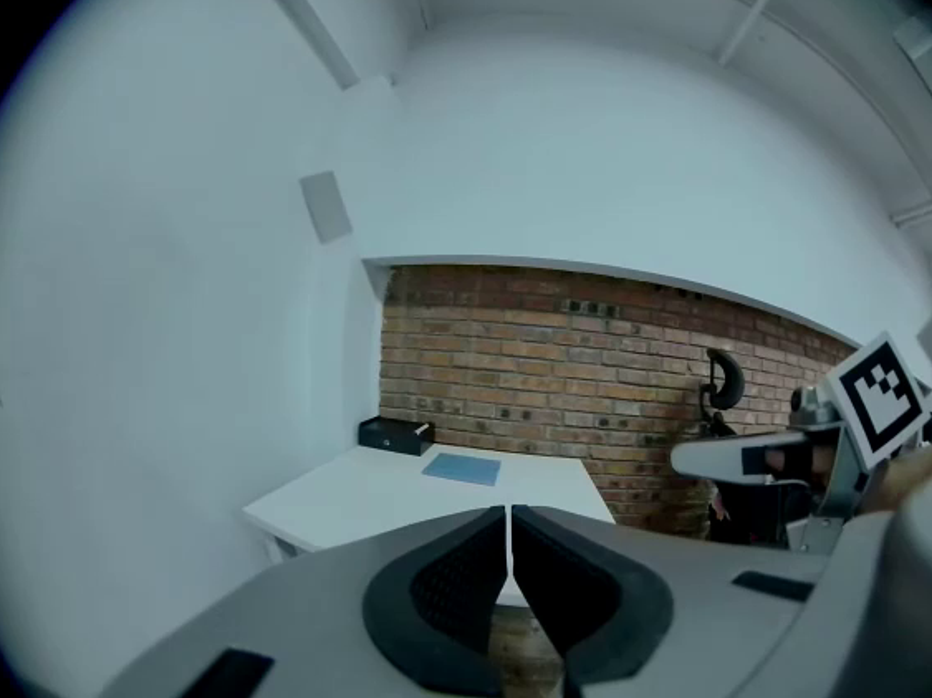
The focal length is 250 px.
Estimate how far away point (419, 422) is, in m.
0.941
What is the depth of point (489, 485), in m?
0.662
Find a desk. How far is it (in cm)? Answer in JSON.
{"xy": [403, 483], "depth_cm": 61.4}
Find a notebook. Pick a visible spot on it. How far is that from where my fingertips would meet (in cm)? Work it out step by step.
Where the fingertips would meet: at (521, 500), depth ≈ 11.0 cm
Notebook: at (462, 470), depth ≈ 73.5 cm
Forward = object depth - fingertip depth = 73.5 - 11.0 = 62.5 cm
Right of the fingertips ≈ -13.6 cm
Down from the fingertips ≈ 20.6 cm
Total distance = √(forward² + right² + down²) = √(62.5² + (-13.6)² + 20.6²) = 67.2 cm
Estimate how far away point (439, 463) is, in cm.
75.7
